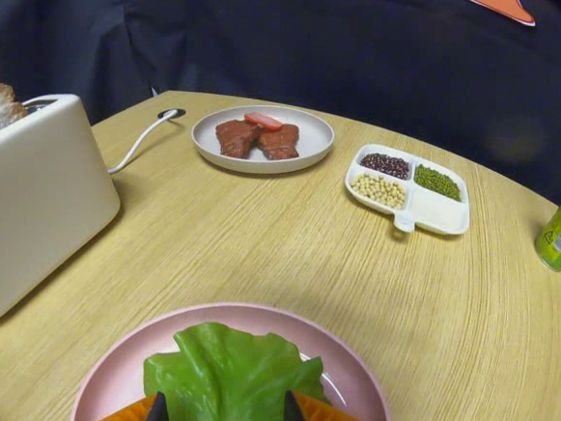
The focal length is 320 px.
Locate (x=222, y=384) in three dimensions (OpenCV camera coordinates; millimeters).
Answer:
(-25, 94, 127)

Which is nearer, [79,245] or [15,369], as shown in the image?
[15,369]

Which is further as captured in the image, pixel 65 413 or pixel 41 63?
pixel 41 63

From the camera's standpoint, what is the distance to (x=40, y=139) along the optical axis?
192 millimetres

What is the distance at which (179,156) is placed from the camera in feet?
1.451

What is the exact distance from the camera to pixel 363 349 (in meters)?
0.217

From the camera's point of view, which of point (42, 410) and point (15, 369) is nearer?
point (42, 410)

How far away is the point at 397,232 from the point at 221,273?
192 mm

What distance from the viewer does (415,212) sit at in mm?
333

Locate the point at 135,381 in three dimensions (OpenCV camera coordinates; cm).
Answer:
(-9.6, 13.1, 16.7)

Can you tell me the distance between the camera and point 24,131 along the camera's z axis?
0.178 metres

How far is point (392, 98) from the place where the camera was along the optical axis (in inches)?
24.45

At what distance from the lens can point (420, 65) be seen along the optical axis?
0.533 m

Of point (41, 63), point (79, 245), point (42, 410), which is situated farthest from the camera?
point (41, 63)

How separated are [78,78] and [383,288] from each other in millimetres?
1005

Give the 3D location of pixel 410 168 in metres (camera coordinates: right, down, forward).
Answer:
(0.179, -0.072, 0.408)

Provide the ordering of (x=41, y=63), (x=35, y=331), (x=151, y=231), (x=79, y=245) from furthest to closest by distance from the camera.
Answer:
(x=41, y=63)
(x=151, y=231)
(x=79, y=245)
(x=35, y=331)

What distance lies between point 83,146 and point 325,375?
28.9 cm

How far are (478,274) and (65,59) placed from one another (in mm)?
1102

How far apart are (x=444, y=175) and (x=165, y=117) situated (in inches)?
17.41

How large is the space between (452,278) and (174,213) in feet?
1.000

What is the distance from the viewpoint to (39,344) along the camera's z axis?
193 mm

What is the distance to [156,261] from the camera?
281 mm
